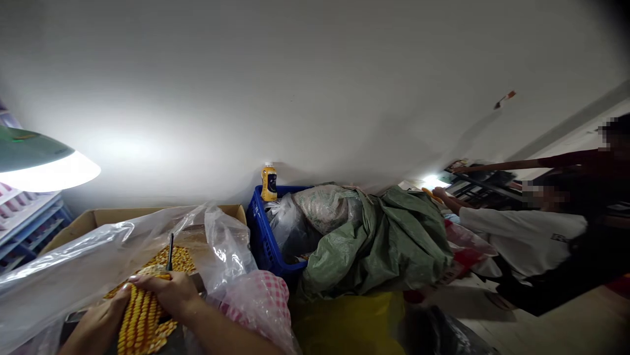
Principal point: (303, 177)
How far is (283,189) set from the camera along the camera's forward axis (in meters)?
0.822

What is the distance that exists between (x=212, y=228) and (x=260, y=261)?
0.932 ft

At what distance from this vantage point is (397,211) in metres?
0.508

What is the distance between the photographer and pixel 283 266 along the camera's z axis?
424 millimetres

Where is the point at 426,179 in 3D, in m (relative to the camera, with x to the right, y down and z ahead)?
(1.187, 0.028, 1.497)

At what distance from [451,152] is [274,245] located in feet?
6.193

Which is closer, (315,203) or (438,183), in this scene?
(315,203)

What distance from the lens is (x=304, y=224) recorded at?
65.7 cm

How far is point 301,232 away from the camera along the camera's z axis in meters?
0.626

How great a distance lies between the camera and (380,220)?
53.5 cm

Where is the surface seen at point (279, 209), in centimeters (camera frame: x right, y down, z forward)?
(-10.2, 17.5, 63.2)

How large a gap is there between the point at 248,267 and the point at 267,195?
1.224 ft

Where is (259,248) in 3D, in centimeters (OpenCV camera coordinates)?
(-16.9, 35.3, 57.9)

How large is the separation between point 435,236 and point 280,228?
1.623 ft

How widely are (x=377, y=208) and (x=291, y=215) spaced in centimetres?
34.1

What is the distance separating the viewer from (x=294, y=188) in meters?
0.855

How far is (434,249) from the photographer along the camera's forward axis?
1.323 feet

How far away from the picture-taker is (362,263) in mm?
436

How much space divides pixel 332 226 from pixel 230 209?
0.462 metres
